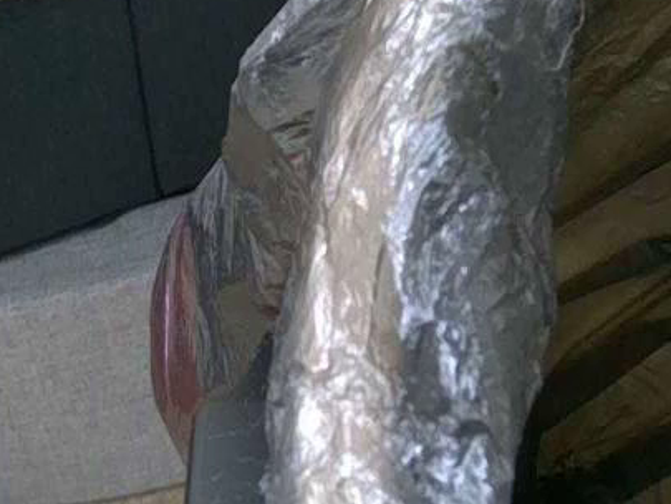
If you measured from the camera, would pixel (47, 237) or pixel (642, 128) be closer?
Pixel (642, 128)
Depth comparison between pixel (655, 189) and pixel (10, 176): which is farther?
Pixel (10, 176)
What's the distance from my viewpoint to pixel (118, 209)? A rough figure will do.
About 478 mm
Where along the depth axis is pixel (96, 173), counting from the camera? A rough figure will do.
About 455 mm
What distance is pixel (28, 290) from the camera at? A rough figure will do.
About 468 mm
